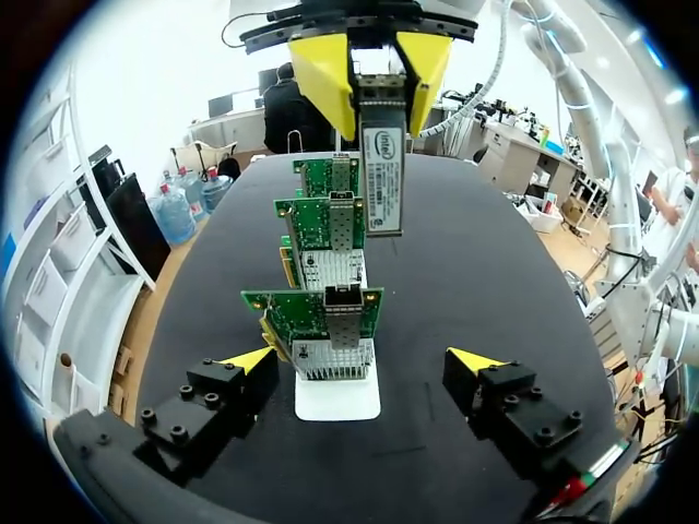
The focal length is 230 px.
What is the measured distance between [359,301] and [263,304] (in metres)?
0.047

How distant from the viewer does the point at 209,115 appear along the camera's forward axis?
67.37 inches

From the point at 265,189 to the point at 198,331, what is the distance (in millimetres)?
335

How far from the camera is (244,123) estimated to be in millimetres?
2320

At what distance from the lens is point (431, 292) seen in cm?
28.5

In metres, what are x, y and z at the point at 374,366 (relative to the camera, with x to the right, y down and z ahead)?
(0.014, 0.099, 0.214)

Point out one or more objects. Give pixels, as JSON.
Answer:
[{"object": "optical module", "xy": [382, 176]}]

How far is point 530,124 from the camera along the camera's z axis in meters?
1.842

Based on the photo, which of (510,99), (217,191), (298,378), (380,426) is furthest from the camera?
(510,99)

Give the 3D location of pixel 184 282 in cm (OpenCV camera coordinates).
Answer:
(-26.8, 2.3, 27.3)

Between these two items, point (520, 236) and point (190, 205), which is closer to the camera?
point (520, 236)

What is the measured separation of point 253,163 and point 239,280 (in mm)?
438

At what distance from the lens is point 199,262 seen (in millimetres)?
301

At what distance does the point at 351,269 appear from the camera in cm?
19.6

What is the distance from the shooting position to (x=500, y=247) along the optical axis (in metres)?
0.355

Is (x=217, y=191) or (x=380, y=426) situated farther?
(x=217, y=191)

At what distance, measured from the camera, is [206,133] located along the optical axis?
2.093 meters

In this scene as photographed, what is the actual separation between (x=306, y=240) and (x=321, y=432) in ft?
0.569
